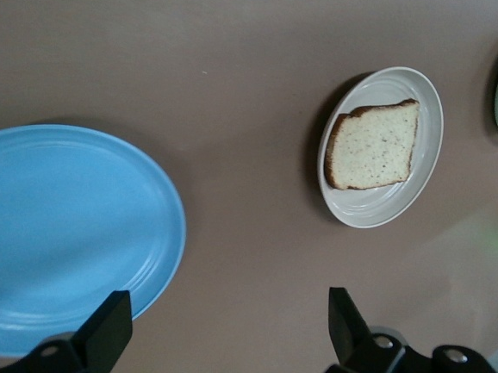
Gust hitting the blue plate at (81, 221) on its centre-facing side: would it move left or right in the photo?
Answer: left
Within the frame, could more equal-width items be lined up side by side to the left of the blue plate at (81, 221) than to its right?
Answer: no
